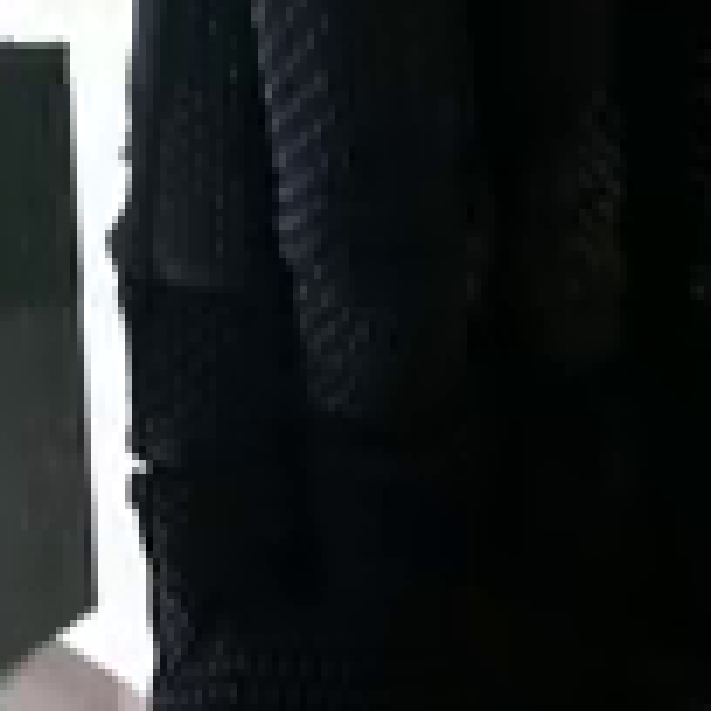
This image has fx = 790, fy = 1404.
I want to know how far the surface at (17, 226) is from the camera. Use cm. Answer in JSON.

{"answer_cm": 83.1}

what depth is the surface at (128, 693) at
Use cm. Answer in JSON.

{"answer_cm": 341.0}

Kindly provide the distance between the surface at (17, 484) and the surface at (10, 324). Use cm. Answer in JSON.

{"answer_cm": 8.9}

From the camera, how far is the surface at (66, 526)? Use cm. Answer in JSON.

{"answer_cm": 88.8}

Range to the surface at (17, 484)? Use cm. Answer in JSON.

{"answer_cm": 84.1}

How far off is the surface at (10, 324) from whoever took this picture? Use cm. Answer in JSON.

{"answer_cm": 82.9}

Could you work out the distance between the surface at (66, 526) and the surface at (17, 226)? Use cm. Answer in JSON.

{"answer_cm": 18.3}

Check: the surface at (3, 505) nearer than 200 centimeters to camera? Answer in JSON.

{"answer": true}

